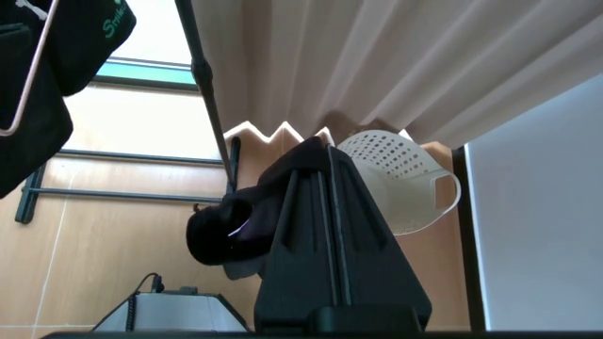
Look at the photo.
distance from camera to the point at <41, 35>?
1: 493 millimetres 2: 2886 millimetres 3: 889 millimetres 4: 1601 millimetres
1
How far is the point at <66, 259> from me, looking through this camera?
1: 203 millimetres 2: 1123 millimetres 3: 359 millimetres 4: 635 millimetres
2
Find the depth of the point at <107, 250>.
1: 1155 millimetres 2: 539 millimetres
1
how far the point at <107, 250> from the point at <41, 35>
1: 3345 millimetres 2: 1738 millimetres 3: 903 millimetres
3
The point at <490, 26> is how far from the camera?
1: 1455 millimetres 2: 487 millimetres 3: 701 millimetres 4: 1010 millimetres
3
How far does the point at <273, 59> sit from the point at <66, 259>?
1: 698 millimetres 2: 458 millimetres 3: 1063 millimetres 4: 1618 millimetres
3
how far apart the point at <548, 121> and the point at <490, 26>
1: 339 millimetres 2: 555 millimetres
2
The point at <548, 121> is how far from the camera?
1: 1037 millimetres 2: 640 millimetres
1
